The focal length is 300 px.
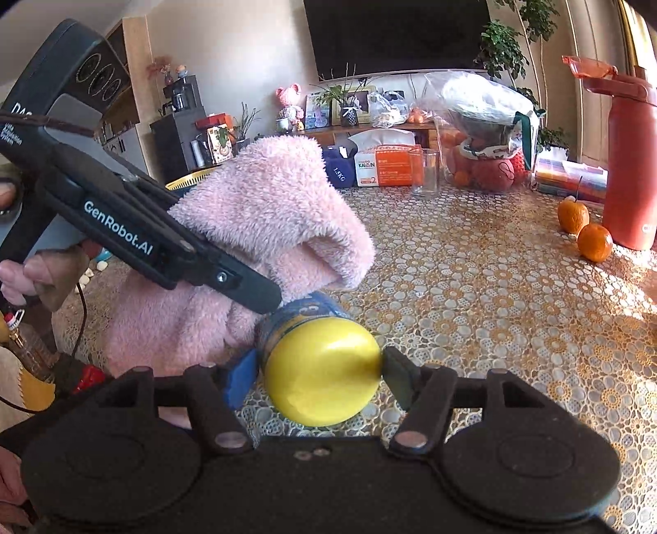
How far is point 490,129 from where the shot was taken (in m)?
0.41

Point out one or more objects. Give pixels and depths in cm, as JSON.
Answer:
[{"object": "yellow-capped blue bottle", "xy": [322, 371], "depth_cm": 12.1}]

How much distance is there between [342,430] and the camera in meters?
0.17

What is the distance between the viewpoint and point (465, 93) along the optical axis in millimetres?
390

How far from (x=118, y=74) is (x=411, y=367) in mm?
219

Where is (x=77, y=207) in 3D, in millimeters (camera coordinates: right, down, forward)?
(-95, -28, 88)

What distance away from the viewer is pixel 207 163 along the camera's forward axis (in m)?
2.40

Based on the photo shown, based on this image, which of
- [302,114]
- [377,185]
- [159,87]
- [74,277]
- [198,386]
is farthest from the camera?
[159,87]

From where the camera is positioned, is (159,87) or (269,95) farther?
(159,87)

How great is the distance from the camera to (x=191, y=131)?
2.33 metres

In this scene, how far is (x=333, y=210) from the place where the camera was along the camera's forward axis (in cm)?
14.9

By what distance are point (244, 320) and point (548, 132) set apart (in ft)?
5.93

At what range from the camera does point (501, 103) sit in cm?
39.7

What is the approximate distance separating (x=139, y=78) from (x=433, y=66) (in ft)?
8.98

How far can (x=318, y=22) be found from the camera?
5.021ft

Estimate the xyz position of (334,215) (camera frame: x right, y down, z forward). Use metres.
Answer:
(0.006, -0.032, 0.148)

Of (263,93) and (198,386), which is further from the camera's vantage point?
(263,93)

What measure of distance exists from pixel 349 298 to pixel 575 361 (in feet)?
0.69
